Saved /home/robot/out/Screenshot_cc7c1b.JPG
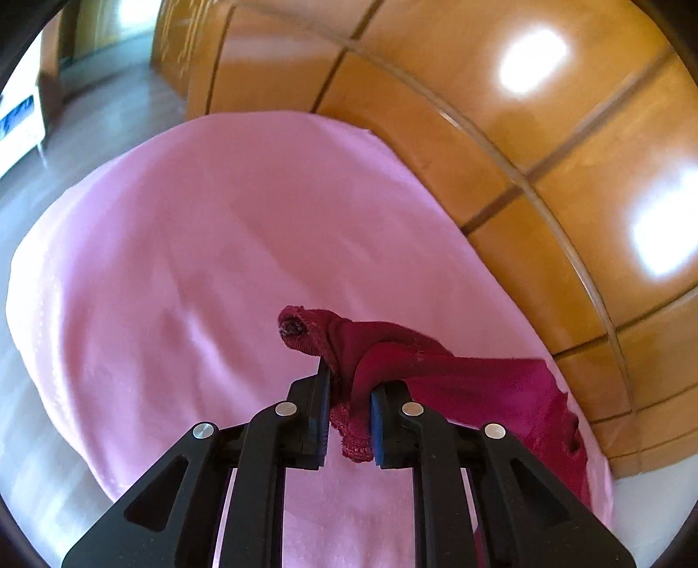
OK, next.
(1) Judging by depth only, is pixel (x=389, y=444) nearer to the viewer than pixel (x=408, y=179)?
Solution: yes
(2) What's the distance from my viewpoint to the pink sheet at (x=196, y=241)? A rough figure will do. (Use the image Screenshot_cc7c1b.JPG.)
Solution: 23 centimeters
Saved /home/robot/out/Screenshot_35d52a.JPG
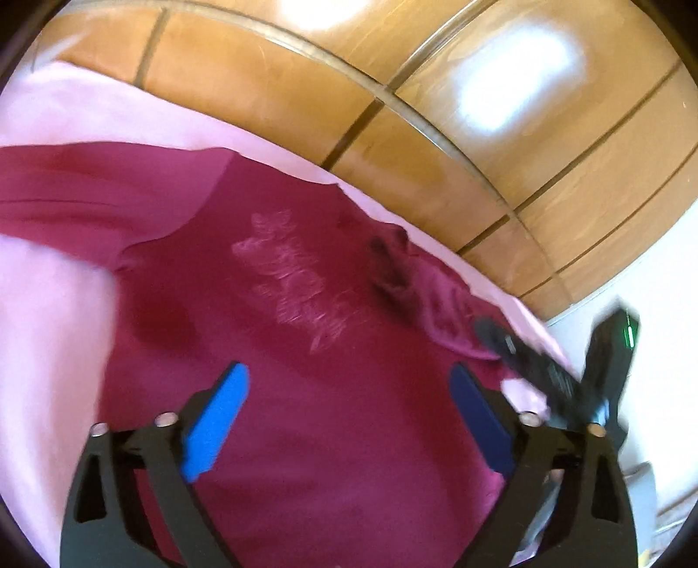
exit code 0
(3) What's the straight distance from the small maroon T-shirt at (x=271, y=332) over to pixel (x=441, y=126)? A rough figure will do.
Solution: 41 centimeters
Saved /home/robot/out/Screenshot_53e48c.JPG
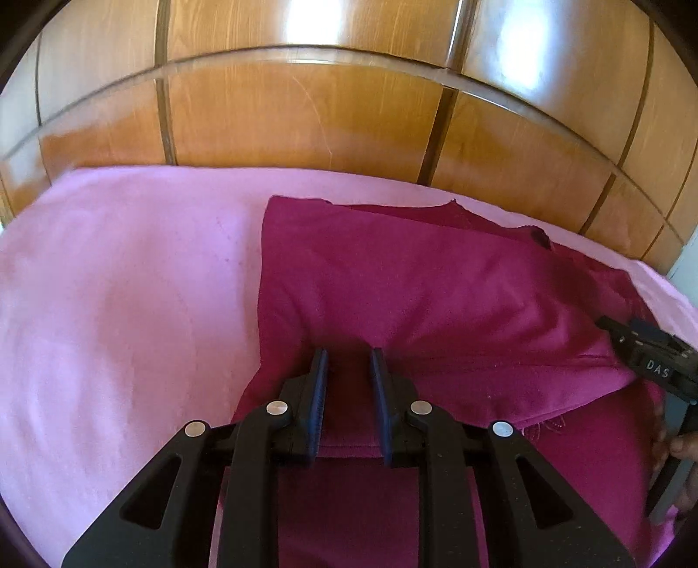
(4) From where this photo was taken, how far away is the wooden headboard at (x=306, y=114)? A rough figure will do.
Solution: 28 centimeters
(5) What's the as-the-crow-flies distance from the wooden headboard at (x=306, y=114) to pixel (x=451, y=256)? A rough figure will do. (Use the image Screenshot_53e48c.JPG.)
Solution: 26 centimeters
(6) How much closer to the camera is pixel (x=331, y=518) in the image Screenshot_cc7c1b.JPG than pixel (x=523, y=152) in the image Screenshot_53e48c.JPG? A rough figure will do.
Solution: 12 centimeters
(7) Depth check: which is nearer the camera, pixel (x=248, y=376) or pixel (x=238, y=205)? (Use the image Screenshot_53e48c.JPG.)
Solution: pixel (x=248, y=376)
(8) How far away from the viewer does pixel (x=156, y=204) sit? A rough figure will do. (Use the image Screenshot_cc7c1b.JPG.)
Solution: 23 centimeters
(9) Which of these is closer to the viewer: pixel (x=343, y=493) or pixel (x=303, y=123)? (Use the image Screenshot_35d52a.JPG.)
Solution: pixel (x=343, y=493)
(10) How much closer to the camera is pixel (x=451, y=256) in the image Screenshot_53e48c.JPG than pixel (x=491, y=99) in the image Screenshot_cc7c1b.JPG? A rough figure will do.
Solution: 13 centimeters
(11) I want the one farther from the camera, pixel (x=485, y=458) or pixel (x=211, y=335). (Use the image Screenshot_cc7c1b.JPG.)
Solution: pixel (x=211, y=335)
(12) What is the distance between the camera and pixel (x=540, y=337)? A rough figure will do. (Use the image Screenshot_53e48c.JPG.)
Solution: 14 centimeters
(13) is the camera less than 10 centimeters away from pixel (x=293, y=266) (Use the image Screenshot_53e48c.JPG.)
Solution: no
